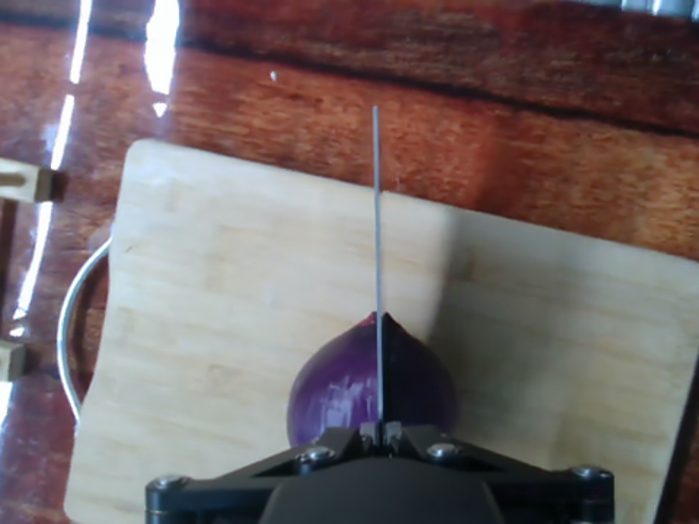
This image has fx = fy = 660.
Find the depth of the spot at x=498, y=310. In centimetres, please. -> The depth is 36.1 cm.
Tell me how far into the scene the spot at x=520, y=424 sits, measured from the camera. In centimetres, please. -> Approximately 36.4 cm.
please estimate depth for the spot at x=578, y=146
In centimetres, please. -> About 36.4 cm.
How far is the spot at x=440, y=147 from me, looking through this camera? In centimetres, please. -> Its depth is about 37.6 cm.
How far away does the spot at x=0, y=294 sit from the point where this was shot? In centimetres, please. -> Estimated at 42.4 cm.
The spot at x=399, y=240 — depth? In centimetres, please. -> The spot at x=399, y=240 sits about 36.6 cm away.
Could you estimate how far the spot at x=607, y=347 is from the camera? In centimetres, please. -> About 35.4 cm.
